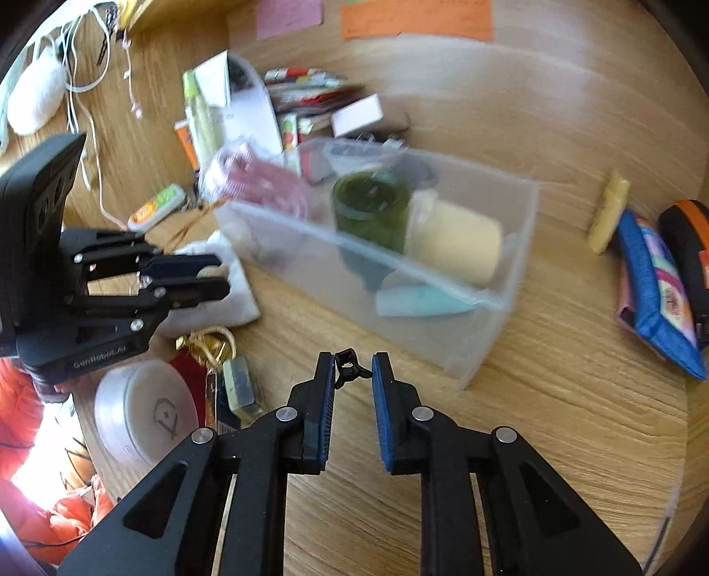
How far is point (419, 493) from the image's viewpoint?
0.368 ft

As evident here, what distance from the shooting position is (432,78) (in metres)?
0.252

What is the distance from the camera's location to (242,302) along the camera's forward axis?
0.196 meters

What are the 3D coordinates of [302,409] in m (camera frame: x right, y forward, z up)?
(-0.015, 0.083, -0.037)

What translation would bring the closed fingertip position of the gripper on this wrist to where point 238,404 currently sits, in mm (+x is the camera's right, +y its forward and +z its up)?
(-61, 1, -22)

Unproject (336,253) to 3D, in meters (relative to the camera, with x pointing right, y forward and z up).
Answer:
(-0.007, 0.147, 0.023)

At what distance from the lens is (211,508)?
4.8 centimetres

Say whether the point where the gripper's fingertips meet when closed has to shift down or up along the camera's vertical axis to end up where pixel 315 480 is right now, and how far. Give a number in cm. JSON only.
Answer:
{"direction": "down", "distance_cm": 6.3}

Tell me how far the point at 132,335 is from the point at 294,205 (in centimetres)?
19.5

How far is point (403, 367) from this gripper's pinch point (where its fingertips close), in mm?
52

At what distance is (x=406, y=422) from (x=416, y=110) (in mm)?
365

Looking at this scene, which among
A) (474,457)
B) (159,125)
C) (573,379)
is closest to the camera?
(474,457)

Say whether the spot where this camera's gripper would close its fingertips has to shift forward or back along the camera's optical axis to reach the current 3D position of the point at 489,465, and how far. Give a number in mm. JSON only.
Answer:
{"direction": "back", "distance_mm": 69}

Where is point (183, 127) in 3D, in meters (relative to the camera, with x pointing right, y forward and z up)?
(-0.289, 0.346, 0.291)

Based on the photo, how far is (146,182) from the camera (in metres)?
0.350

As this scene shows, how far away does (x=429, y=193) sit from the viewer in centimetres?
17.0

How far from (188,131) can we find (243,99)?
0.167 meters

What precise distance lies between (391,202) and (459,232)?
2.40 inches

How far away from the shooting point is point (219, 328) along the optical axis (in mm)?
166

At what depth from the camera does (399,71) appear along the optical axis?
0.266 metres

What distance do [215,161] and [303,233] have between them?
134 millimetres

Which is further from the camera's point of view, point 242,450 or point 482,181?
point 482,181

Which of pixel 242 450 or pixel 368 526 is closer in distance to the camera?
pixel 242 450

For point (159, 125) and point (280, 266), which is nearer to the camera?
point (280, 266)

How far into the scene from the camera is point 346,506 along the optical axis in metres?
0.111

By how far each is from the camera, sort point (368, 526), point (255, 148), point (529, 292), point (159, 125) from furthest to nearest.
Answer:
point (159, 125) → point (255, 148) → point (529, 292) → point (368, 526)

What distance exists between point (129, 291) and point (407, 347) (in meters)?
0.306
